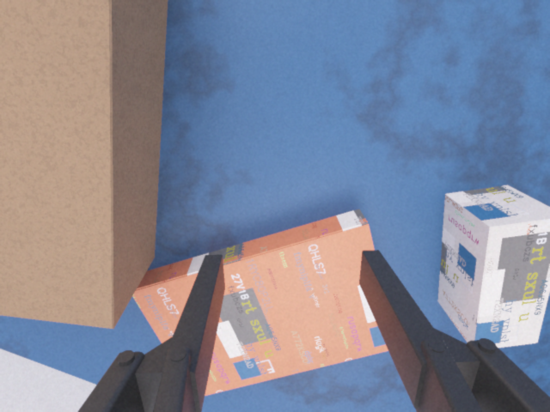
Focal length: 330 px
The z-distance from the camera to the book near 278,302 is 10.7 in.
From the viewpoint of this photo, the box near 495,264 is 8.7 in away.
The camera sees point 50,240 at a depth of 7.0 in.
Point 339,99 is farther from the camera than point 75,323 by 1.2 in.
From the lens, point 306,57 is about 8.7 in away.
